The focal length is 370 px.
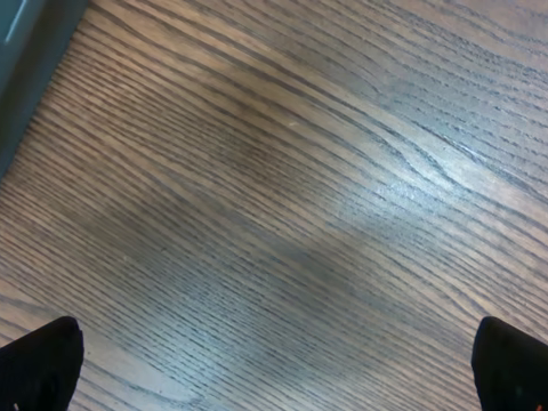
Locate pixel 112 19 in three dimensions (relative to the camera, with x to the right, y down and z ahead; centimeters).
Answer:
(-7.4, -8.5, 16.8)

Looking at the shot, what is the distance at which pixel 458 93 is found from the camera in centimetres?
15.8

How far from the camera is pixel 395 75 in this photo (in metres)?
0.160

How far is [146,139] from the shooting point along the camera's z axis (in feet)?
0.566

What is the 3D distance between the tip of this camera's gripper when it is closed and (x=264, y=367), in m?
0.095

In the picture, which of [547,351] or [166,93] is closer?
[547,351]

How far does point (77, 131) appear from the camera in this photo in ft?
0.575

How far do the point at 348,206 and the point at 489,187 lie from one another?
0.200 feet

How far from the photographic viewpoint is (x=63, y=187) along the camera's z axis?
0.587 ft

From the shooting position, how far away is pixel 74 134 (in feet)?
0.576

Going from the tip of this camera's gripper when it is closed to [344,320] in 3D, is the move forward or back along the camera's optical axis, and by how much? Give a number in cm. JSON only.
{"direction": "forward", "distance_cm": 7.8}

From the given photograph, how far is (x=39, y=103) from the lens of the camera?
0.574 ft

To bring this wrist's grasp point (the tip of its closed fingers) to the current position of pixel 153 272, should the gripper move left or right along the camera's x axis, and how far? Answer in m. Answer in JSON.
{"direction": "left", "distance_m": 0.057}

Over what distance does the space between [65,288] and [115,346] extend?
3.9cm

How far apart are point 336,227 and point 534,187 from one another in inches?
3.43

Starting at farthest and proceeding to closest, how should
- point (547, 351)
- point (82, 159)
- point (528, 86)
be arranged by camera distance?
point (82, 159)
point (528, 86)
point (547, 351)

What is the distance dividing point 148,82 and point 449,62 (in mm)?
133

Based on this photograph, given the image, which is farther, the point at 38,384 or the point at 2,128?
the point at 2,128

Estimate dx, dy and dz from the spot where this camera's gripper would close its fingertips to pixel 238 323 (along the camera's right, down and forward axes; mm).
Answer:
(-16, 23, 83)

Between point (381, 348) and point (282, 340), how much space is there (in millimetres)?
47

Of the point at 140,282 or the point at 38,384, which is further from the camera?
the point at 140,282

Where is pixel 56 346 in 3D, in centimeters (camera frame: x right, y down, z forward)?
(-5.0, 3.3, 8.5)

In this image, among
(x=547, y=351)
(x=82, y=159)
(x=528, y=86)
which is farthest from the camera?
(x=82, y=159)

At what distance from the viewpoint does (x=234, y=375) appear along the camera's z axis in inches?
7.12

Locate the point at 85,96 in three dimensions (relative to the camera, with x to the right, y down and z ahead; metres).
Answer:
(-0.089, -0.051, 0.173)

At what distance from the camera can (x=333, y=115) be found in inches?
6.45

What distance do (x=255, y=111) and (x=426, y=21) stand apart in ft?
0.269
